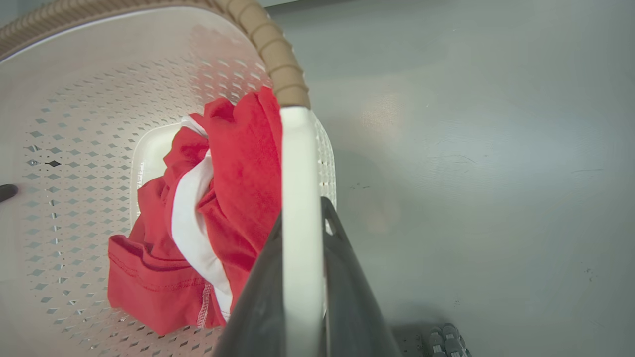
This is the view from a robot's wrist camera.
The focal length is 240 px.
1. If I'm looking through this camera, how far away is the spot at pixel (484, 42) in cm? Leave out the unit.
31.6
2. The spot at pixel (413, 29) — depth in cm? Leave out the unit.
33.0
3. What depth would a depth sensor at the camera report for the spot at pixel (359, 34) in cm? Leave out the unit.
34.1
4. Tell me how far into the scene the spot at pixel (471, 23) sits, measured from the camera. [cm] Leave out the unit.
31.6
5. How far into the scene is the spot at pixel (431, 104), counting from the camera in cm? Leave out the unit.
34.1
